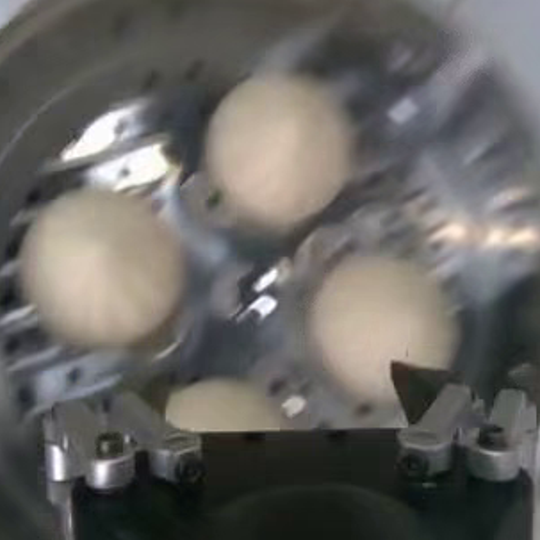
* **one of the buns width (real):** 7 cm
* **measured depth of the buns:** 27 cm
